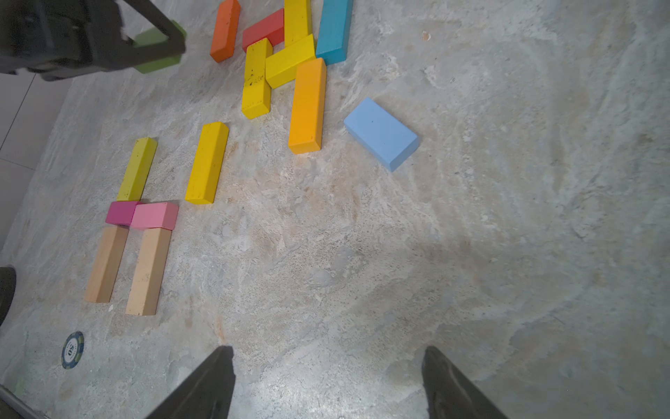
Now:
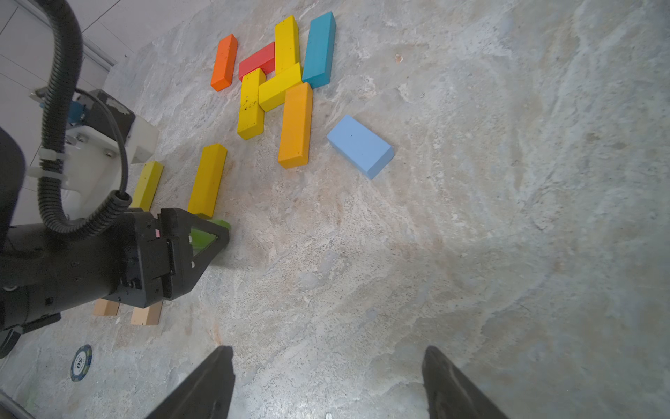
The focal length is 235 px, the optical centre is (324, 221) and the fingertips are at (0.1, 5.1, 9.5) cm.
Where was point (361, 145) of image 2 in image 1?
[383, 133]
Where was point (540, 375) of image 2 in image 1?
[572, 392]
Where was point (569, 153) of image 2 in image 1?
[617, 155]
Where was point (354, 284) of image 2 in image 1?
[371, 284]
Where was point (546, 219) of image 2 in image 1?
[587, 227]
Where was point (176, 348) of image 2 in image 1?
[175, 341]
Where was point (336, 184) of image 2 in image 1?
[352, 174]
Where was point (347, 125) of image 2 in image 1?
[367, 109]
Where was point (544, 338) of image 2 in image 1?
[579, 353]
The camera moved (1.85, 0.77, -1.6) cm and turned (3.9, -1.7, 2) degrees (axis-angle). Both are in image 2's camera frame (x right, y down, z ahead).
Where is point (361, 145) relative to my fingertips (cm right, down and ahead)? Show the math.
In image 1: (383, 133)
Lens distortion: small
Without the rotation = (383, 133) rotated by (-3.9, 1.7, -2) degrees = (386, 148)
Disparity in x = 386 − 361 = 25 px
Pixels from centre = 386 − 324 = 62 px
Depth = (focal length × move right − pixels from centre × move ahead) / disparity = (235 × 1.85 − 62 × (-1.6)) / 25 = (434.75 − (-99.2)) / 25 = 533.95 / 25 = 21.4 cm
Right of the camera ≈ 3.3 cm
Down from the camera ≈ -6.4 cm
From the fingertips = (right, down, depth) − fingertips = (3.3, -6.4, 21.4) − (0.1, 5.1, 9.5) = (3.2, -11.5, 11.9) cm
Between the fingers? no
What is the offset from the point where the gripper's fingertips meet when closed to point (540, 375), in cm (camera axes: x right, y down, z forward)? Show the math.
In image 1: (572, 392)
Lens distortion: small
Without the rotation = (572, 392) rotated by (-3.9, 1.7, -2) degrees = (608, 414)
Disparity in x = 608 − 540 = 68 px
Pixels from centre = 608 − 324 = 284 px
Depth = (focal length × move right − pixels from centre × move ahead) / disparity = (235 × 1.85 − 284 × (-1.6)) / 68 = (434.75 − (-454.4)) / 68 = 889.15 / 68 = 13.1 cm
Right of the camera ≈ 12.1 cm
Down from the camera ≈ 8.0 cm
From the fingertips = (right, down, depth) − fingertips = (12.1, 8.0, 13.1) − (0.1, 5.1, 9.5) = (12.0, 2.9, 3.6) cm
Between the fingers? no
